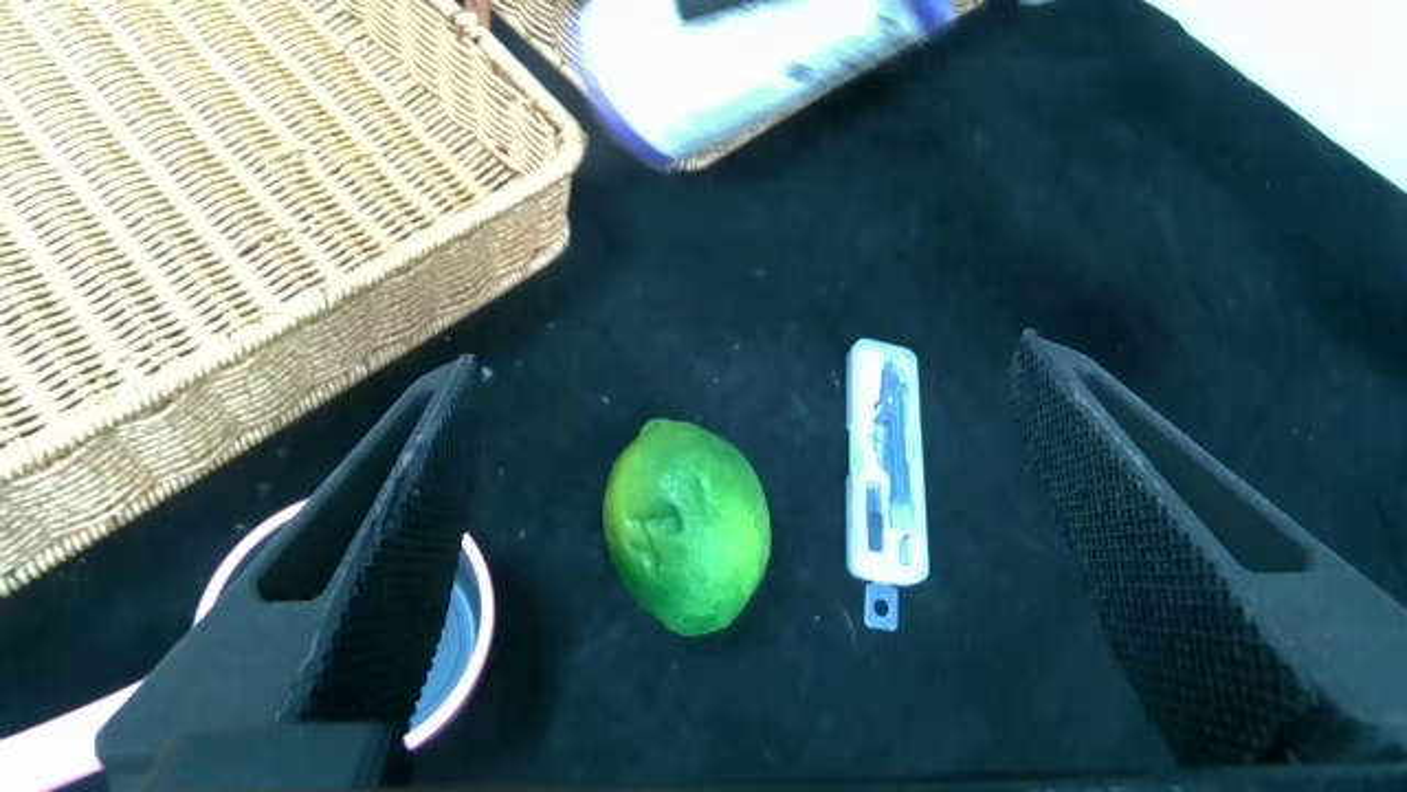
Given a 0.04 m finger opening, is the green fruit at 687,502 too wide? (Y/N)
Y
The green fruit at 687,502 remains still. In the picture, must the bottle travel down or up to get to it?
down
